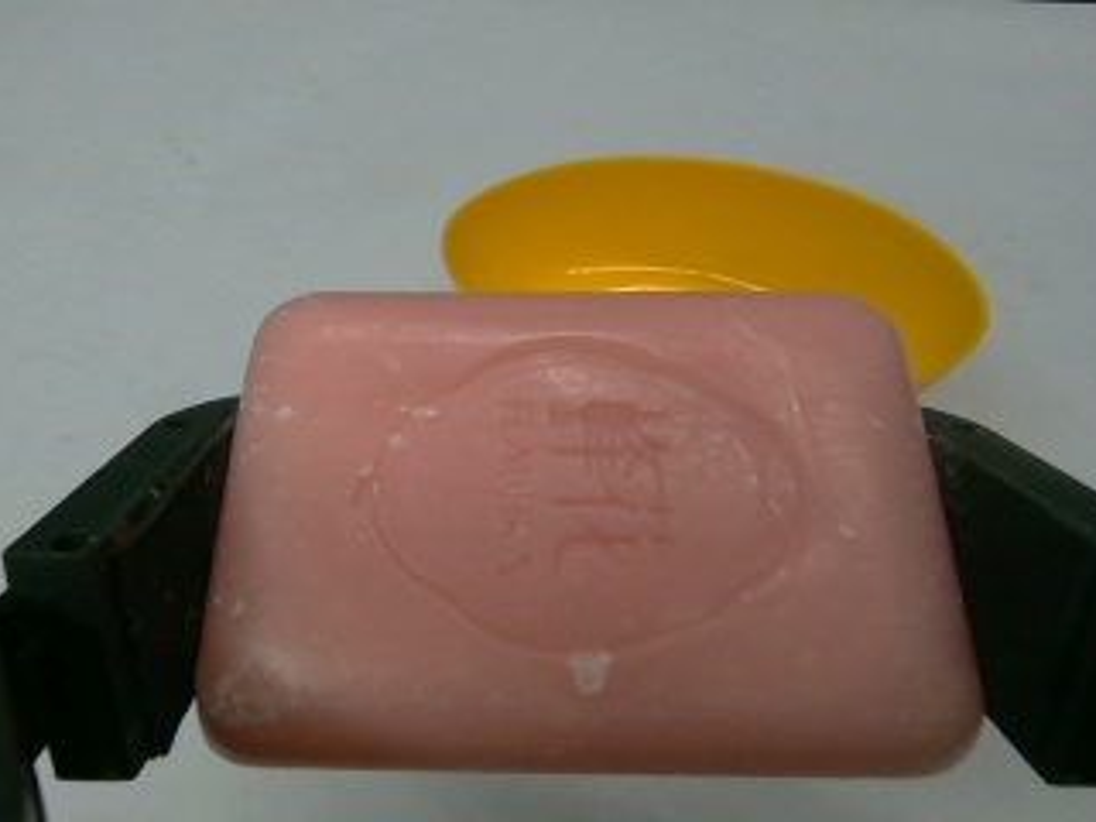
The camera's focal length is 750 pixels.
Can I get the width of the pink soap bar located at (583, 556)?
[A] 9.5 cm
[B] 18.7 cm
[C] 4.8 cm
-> [C]
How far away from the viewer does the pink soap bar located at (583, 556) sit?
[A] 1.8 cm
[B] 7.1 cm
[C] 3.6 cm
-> [B]
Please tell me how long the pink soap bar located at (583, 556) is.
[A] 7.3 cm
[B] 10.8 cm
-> [A]
